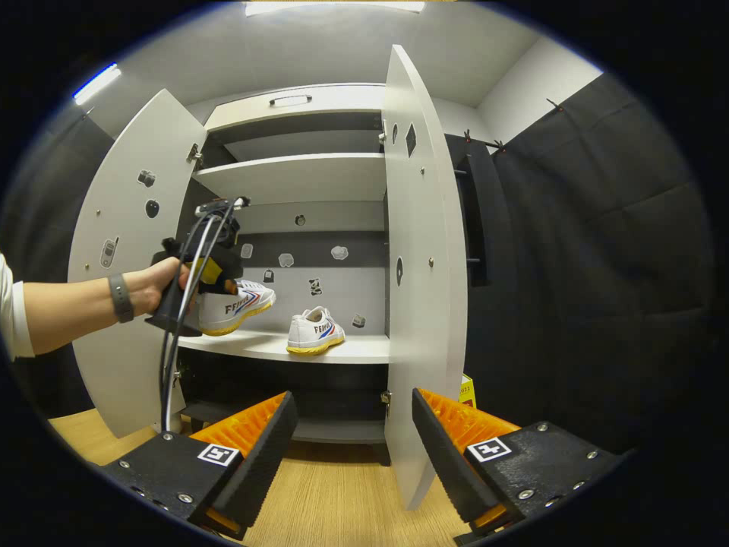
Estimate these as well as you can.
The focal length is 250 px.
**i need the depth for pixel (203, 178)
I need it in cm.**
roughly 47.5cm

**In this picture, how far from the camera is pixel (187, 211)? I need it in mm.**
roughly 458mm

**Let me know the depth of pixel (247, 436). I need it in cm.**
roughly 8.2cm

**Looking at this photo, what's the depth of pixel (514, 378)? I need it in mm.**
roughly 763mm

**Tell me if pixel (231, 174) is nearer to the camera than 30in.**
yes

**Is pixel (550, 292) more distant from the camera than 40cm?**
yes

